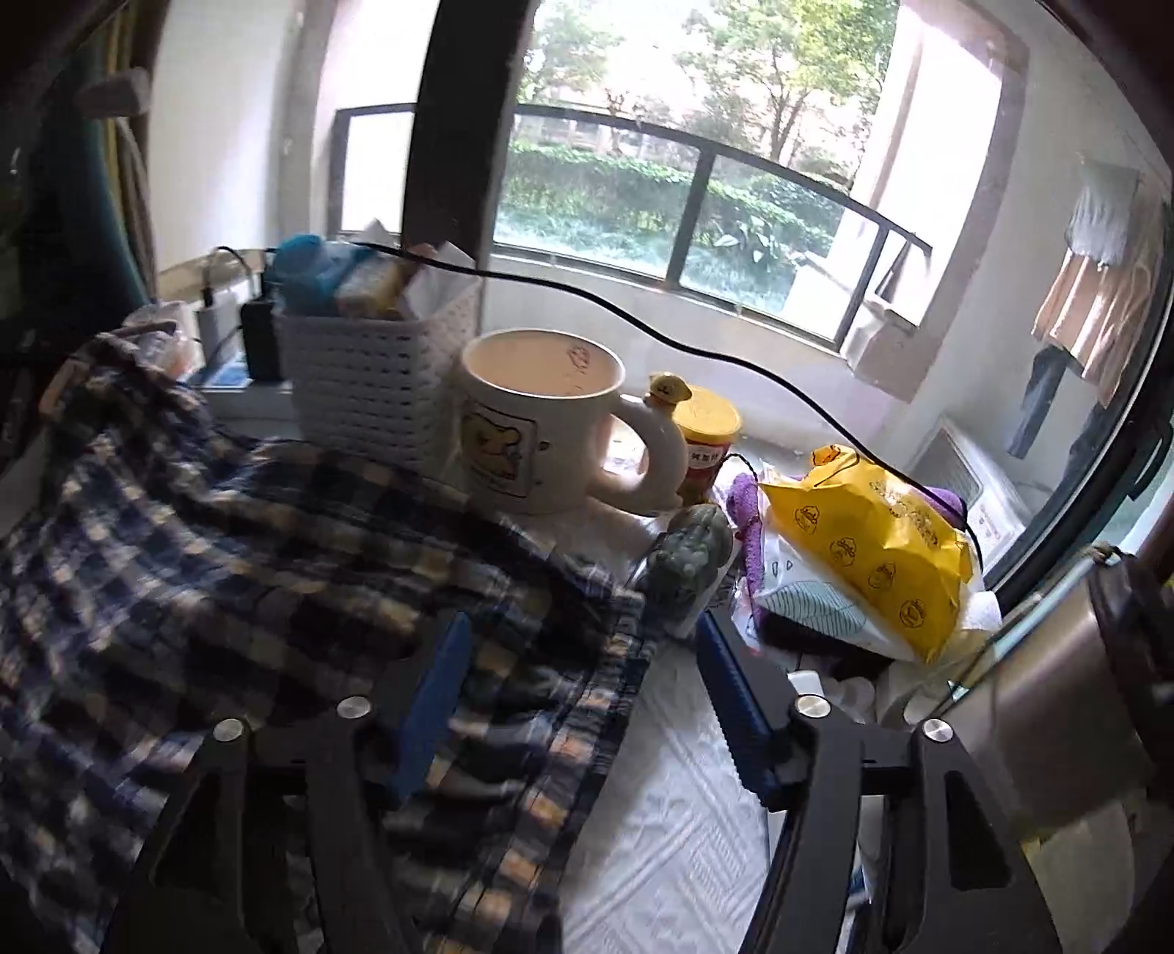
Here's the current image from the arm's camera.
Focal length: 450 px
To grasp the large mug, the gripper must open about 0.117 m.
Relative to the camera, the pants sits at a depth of 0.178 m.
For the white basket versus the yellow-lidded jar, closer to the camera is the white basket.
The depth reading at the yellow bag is 0.201 m.
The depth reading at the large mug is 0.229 m.
